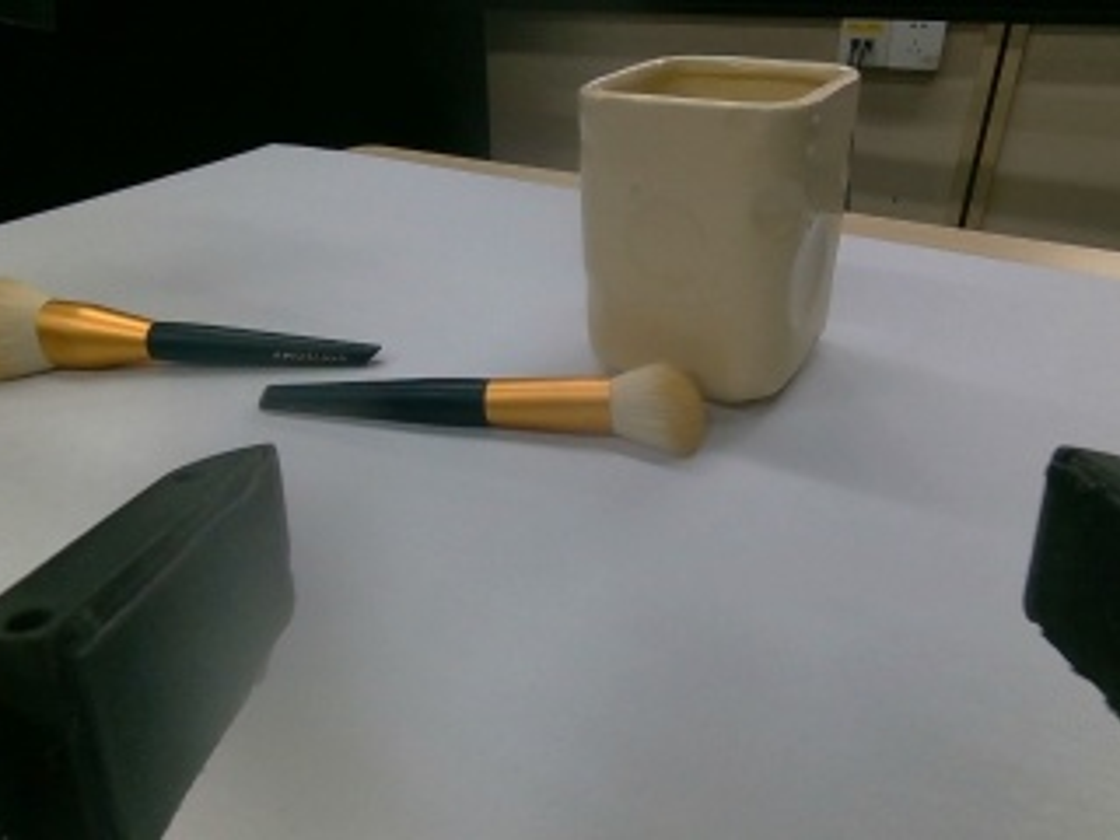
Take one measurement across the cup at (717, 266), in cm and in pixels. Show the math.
Real size: about 13.4 cm
Endpoints: (717, 57), (717, 397)
Apparent size = 397 - 57 = 340 px
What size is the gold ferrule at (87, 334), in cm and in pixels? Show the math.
Real size: about 4.3 cm
Endpoints: (40, 334), (145, 334)
Apparent size = 145 - 40 = 105 px
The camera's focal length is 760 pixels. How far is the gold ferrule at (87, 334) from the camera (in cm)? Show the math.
Distance from the camera = focal length * real size / apparent size = 760 * 4.3 / 105 = 31.1 cm
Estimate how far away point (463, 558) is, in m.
0.226
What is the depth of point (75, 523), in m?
0.249
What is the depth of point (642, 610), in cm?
20.6
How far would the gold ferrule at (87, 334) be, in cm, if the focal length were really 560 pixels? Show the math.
Distance from the camera = focal length * real size / apparent size = 560 * 4.3 / 105 = 22.9 cm
